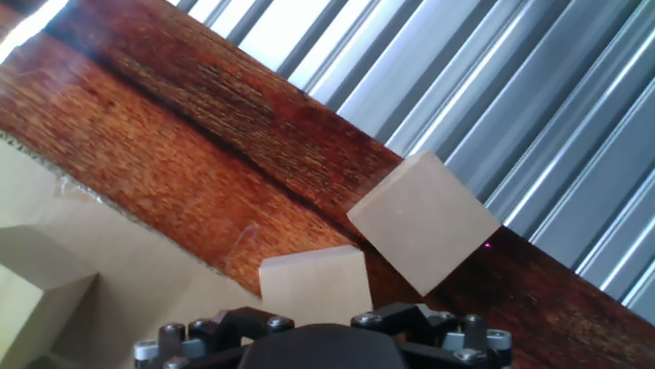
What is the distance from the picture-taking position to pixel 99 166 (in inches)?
12.24

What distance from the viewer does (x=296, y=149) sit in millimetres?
313

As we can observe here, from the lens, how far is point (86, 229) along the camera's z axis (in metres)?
0.306

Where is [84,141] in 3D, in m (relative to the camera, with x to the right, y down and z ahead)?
(-0.165, -0.026, 0.311)

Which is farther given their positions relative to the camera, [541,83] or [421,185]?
[541,83]

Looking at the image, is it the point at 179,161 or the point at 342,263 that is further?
the point at 179,161

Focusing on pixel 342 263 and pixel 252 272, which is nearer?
pixel 342 263

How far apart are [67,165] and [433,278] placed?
0.248 metres

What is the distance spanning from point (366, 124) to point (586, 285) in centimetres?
18.6

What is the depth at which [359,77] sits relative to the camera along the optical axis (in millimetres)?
315

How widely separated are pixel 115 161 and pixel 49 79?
0.070 metres

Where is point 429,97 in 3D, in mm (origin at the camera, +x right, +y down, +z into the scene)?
(67, -56, 316)

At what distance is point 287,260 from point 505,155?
0.165 m

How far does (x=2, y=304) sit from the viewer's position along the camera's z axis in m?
0.243

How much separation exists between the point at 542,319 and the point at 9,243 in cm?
34.0

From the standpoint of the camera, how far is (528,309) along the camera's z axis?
316 millimetres

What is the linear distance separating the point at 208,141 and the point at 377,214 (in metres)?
0.131

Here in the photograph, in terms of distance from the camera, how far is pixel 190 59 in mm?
312

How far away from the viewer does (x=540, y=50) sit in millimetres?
317

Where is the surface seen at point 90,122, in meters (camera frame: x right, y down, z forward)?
(-0.161, -0.039, 0.311)

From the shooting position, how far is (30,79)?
310mm
